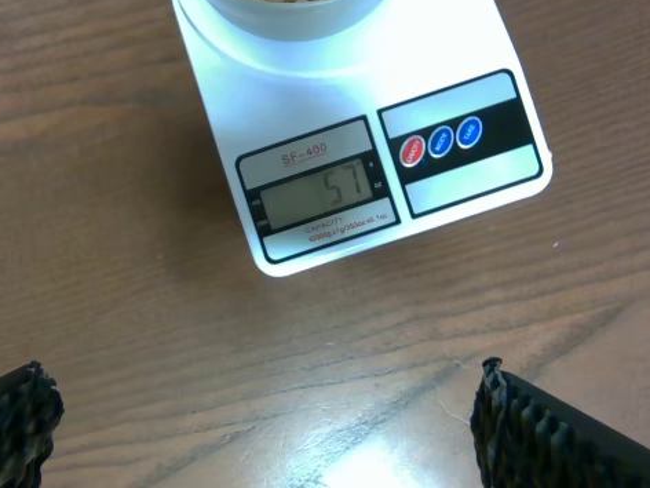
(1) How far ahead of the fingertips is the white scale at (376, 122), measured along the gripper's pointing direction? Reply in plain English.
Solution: About 14.9 centimeters, forward only.
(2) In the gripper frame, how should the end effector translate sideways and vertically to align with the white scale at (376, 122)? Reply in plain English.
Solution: The in-plane displacement from the gripper axis to the white scale at (376, 122) amounts to 5.3 centimeters to the right and 2.9 centimeters up.
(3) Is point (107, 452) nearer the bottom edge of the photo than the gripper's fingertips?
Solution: Yes.
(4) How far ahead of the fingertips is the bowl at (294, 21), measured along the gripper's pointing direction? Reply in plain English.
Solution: About 12.2 centimeters, forward only.
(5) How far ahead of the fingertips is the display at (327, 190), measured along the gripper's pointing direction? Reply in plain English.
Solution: About 13.5 centimeters, forward only.
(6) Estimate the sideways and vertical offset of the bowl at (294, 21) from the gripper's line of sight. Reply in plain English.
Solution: Adjust 1.1 centimeters to the right and 7.3 centimeters up.
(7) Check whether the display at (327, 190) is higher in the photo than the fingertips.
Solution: Yes.
